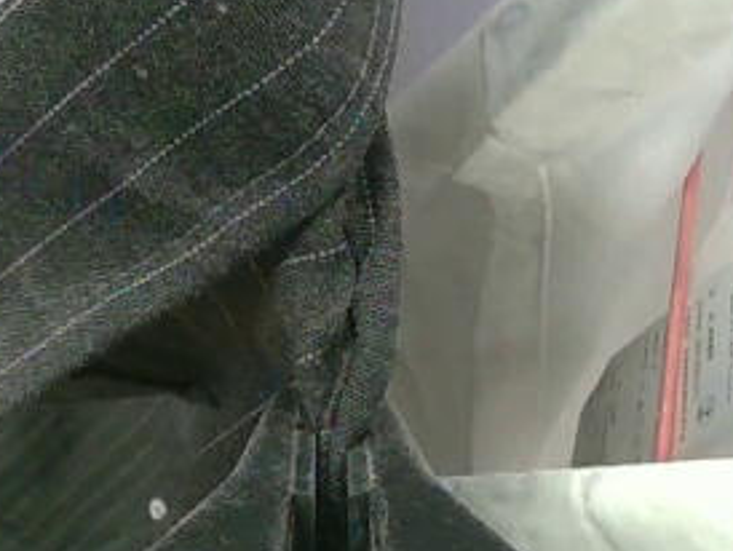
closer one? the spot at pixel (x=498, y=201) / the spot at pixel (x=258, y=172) The spot at pixel (x=258, y=172)
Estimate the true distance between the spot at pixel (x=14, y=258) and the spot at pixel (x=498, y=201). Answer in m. 0.166 m
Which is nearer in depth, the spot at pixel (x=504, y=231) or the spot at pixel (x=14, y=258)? The spot at pixel (x=14, y=258)
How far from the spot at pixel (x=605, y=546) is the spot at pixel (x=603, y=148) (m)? 0.126 m
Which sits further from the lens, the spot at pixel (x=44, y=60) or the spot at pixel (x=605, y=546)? The spot at pixel (x=605, y=546)
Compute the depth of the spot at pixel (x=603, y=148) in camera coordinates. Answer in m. 0.266 m
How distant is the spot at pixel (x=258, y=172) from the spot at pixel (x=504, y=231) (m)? 0.167 m
